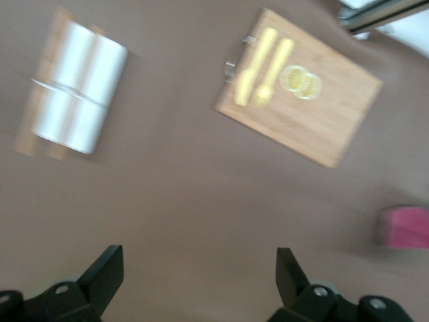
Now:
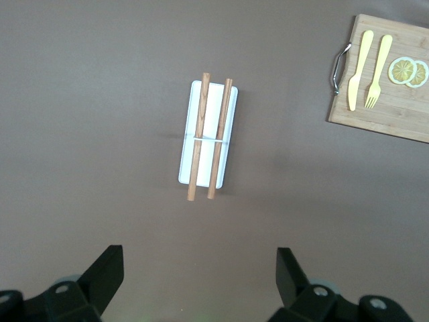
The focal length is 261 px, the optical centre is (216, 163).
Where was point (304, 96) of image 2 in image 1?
[196, 77]
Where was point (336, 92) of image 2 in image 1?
[227, 82]
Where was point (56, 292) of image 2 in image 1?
on the gripper
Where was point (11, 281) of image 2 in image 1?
out of view
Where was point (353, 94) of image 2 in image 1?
[245, 89]
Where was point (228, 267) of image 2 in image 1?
[81, 240]
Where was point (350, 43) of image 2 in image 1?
[251, 35]
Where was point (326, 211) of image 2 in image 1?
[196, 202]
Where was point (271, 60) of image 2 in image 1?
[167, 27]
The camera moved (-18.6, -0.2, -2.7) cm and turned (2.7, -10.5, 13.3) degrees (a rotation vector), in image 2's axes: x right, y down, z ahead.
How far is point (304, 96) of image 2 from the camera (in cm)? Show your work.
In image 1: (196, 77)
Lens distortion: small
Corrected for the turn = (196, 77) rotated by (-2.7, 10.5, -13.3) degrees = (226, 92)
Disparity in x = 226 - 304 = -78 px
Pixels from centre = 226 - 216 = 10 px
Depth = (focal length × move right - pixels from centre × move ahead) / disparity = (261 × (-18.6) - 10 × (-2.7)) / (-78) = (-4854.6 - (-27)) / (-78) = -4827.6 / (-78) = 61.9 cm
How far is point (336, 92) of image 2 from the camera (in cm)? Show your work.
In image 1: (227, 82)
Lens distortion: small
Corrected for the turn = (227, 82) rotated by (-2.7, 10.5, -13.3) degrees = (257, 88)
Disparity in x = 257 - 336 = -79 px
Pixels from centre = 257 - 216 = 41 px
Depth = (focal length × move right - pixels from centre × move ahead) / disparity = (261 × (-18.6) - 41 × (-2.7)) / (-79) = (-4854.6 - (-110.7)) / (-79) = -4743.9 / (-79) = 60.0 cm
